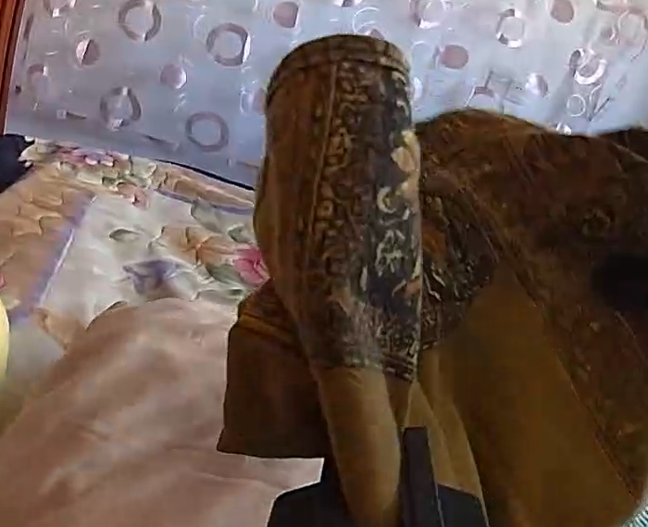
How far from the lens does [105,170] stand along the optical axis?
3.550 ft

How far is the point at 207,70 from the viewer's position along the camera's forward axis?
68.69 inches

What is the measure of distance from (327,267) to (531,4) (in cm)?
195.8

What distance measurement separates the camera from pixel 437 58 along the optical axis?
179.0cm

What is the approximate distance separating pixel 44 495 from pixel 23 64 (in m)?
1.882

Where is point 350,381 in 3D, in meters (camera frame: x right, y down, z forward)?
(0.005, 0.021, 0.101)

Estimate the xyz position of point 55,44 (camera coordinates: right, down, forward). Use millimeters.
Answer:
(-888, -723, 1645)

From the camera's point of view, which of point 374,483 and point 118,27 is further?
point 118,27

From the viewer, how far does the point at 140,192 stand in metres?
1.071

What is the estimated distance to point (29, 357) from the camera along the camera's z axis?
55.0 centimetres

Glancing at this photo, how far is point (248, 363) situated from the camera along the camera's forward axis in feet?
0.397

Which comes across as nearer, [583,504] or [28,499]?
[583,504]

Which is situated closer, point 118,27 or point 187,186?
point 187,186

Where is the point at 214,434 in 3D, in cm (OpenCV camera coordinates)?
(-4.8, 7.2, 23.4)

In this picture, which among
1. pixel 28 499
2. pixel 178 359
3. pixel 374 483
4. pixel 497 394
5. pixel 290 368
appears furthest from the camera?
pixel 178 359

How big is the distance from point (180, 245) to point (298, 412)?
86.2 cm

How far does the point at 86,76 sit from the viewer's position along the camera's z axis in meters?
1.706

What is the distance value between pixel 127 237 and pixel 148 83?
3.383ft

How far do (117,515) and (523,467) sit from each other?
146 millimetres

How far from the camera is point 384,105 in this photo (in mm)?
116

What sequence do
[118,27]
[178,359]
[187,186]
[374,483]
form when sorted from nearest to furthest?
[374,483] → [178,359] → [187,186] → [118,27]

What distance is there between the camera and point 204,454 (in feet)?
0.737

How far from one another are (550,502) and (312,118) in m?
0.115
